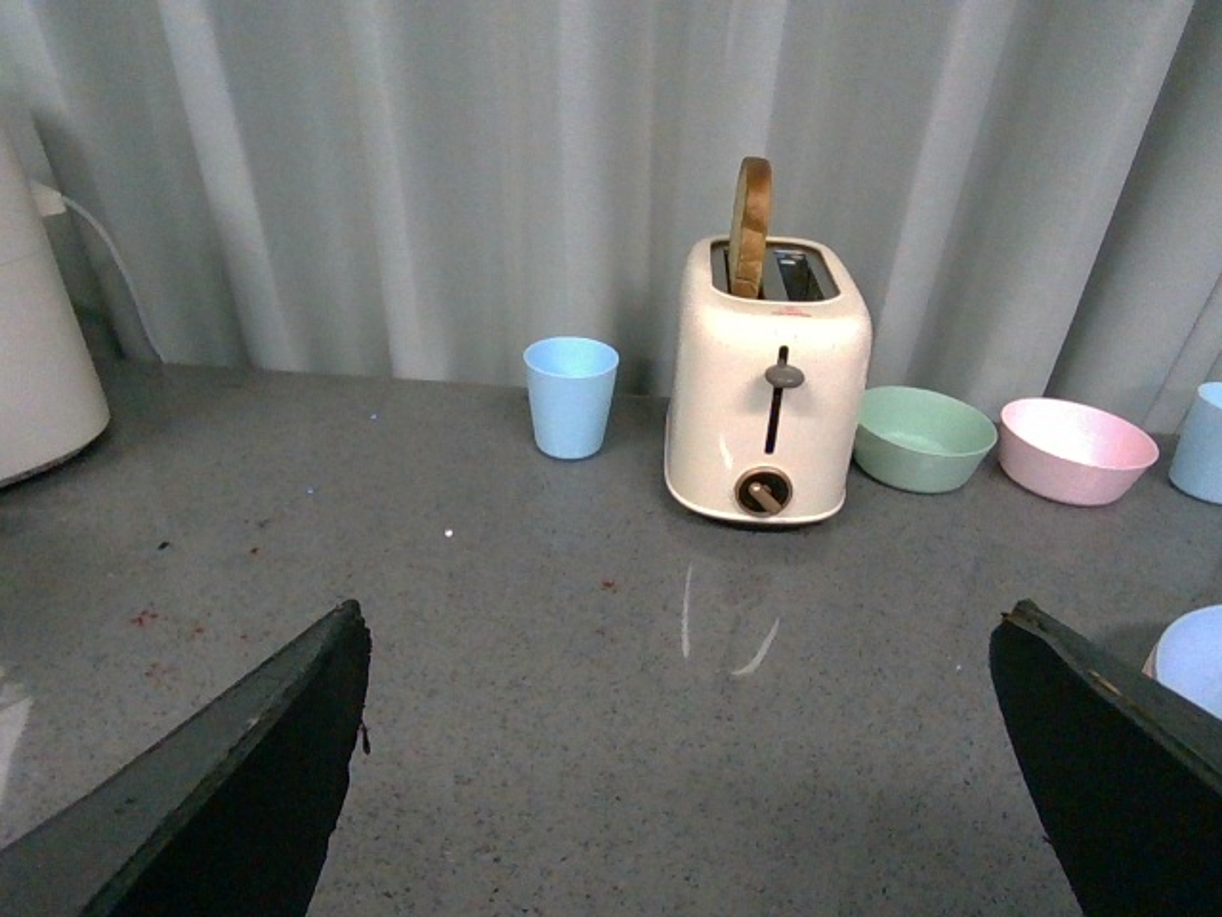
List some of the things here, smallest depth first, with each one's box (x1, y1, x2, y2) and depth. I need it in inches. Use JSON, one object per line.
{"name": "cream toaster", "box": [664, 231, 873, 525], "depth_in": 19.4}
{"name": "bread slice", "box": [727, 157, 771, 300], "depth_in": 20.4}
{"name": "white kettle", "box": [0, 124, 109, 487], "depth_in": 22.5}
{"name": "blue cup", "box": [523, 336, 619, 460], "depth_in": 23.5}
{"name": "blue cup", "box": [1169, 382, 1222, 504], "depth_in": 24.9}
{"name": "pink bowl", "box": [999, 397, 1159, 506], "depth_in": 26.9}
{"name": "green bowl", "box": [853, 386, 999, 493], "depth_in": 27.5}

